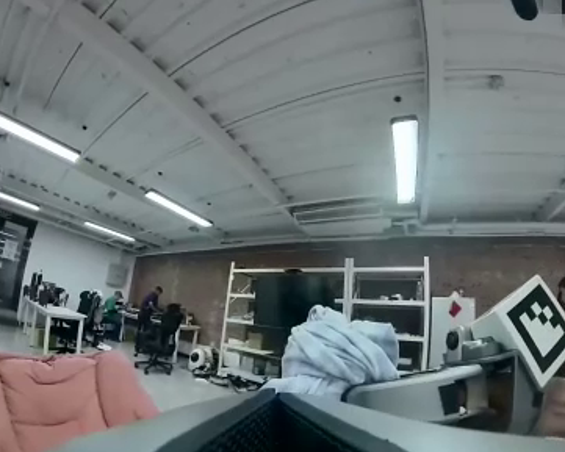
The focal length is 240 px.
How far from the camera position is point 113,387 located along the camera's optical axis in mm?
652

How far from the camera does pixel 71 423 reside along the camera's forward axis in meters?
0.456

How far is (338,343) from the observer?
6.09 inches

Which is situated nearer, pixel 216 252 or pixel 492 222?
pixel 492 222

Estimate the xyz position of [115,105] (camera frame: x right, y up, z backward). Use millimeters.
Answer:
(-1707, 1347, -2132)

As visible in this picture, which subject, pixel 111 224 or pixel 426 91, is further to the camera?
pixel 111 224

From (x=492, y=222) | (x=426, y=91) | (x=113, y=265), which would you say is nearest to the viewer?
(x=426, y=91)

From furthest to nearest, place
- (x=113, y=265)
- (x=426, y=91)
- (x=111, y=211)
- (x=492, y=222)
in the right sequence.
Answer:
(x=113, y=265) → (x=111, y=211) → (x=492, y=222) → (x=426, y=91)

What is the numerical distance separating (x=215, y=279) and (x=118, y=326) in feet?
8.356

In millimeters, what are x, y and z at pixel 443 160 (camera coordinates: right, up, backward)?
(1812, 815, -2457)

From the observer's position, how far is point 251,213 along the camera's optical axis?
418.7 cm

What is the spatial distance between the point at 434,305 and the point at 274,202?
259.7cm

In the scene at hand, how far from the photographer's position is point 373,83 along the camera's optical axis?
1.850 m

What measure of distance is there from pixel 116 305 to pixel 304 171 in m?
4.897

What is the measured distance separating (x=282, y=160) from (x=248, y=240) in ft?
7.710

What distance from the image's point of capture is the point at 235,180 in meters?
3.415

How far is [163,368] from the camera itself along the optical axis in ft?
10.212

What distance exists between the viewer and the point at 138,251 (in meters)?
5.317

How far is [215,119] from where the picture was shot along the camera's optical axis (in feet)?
7.868

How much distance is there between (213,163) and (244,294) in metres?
2.097

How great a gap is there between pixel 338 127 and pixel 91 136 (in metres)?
2.919

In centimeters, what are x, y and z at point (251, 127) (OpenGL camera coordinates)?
(-32.1, 105.0, -249.3)
